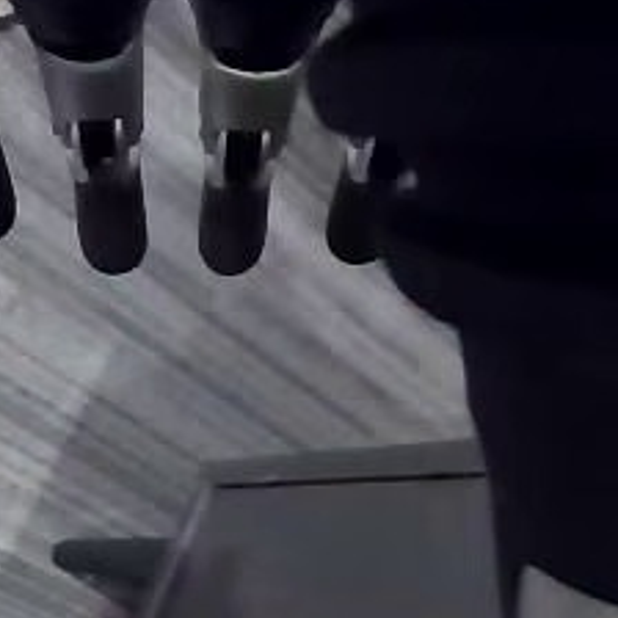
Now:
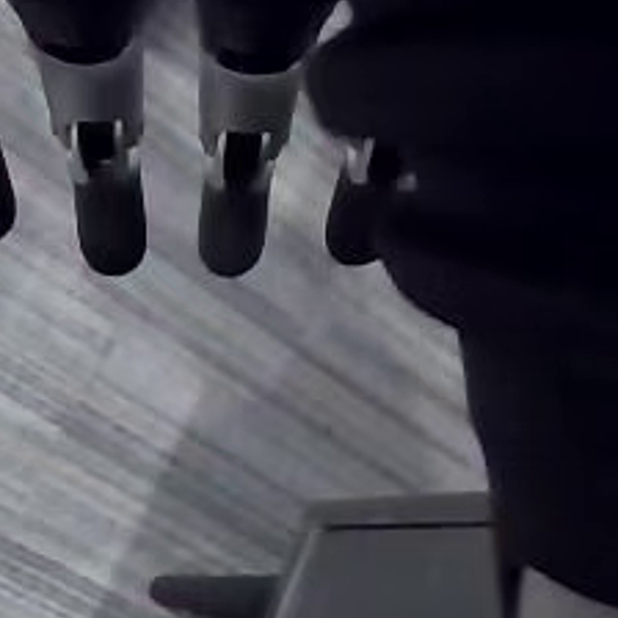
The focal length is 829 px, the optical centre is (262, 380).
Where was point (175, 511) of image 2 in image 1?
[81, 476]
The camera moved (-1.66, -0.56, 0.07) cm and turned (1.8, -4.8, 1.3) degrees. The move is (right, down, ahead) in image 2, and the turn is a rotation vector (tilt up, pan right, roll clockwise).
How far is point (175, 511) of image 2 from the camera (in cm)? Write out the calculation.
Match in image 1: (81, 476)
Lens distortion: small
Without the rotation = (81, 476) rotated by (-1.8, 4.8, -1.3) degrees = (154, 504)
Disparity in x = 154 - 175 = -21 px
Pixels from centre = 154 - 262 = -108 px
Depth = (focal length * move right - pixels from centre * move ahead) / disparity = (829 * (-1.66) - (-108) * 0.07) / (-21) = (-1376.14 - (-7.56)) / (-21) = -1368.58 / (-21) = 65.2 cm
